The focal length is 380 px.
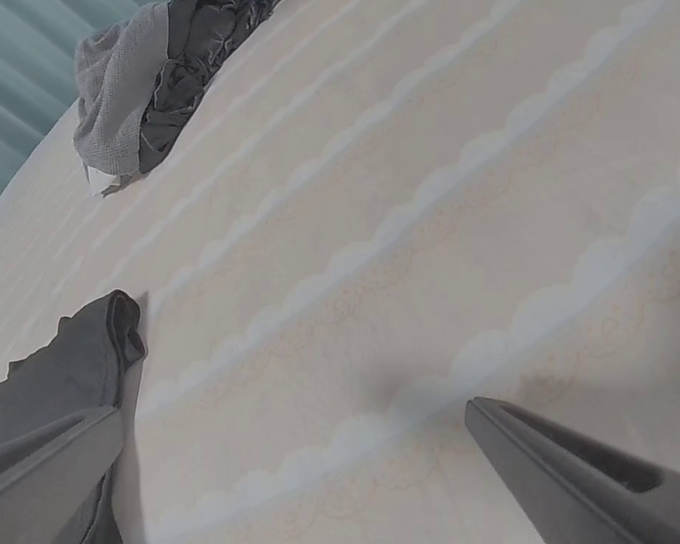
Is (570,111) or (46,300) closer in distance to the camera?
(570,111)

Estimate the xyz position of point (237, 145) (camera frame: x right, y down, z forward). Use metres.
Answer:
(-0.083, -0.103, 0.291)

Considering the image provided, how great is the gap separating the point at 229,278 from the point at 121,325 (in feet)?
0.313

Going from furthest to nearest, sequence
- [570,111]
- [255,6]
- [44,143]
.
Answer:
1. [44,143]
2. [255,6]
3. [570,111]

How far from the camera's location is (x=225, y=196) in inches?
10.61

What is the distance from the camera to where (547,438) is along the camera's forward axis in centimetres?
7.5

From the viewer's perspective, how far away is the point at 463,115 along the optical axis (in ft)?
0.610

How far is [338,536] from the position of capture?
13.6 cm

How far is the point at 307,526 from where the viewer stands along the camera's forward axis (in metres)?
0.143

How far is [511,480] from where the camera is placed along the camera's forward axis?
81 mm

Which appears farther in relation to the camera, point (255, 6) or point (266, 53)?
point (255, 6)

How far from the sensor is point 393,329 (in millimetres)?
162

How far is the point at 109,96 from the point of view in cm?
31.7

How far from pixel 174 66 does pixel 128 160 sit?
11.8 centimetres

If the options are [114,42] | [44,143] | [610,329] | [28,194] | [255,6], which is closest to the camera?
[610,329]

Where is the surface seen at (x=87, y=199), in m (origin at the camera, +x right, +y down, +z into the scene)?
(-0.352, -0.095, 0.449)

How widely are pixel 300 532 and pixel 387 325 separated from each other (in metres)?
0.095

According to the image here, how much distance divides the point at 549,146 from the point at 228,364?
192 millimetres

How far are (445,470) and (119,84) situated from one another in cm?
42.0

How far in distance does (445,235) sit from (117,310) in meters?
0.224

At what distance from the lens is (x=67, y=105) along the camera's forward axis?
1.313 metres

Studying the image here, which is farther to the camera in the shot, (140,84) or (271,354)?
(140,84)

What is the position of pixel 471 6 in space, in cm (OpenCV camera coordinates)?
(9.5, -17.5, 21.5)
